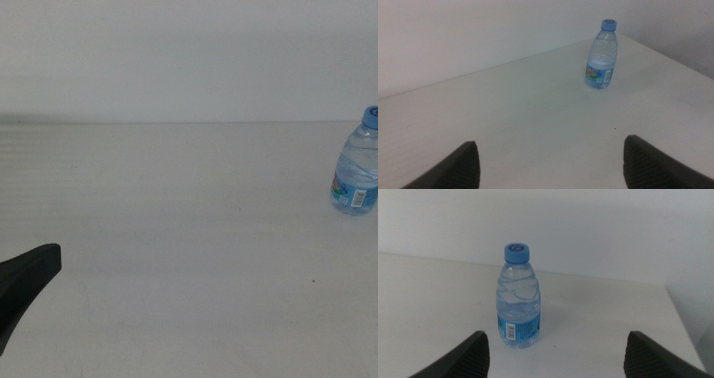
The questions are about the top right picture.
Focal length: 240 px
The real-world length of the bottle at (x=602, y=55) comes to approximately 165 millimetres.
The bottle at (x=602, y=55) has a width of 61 millimetres.
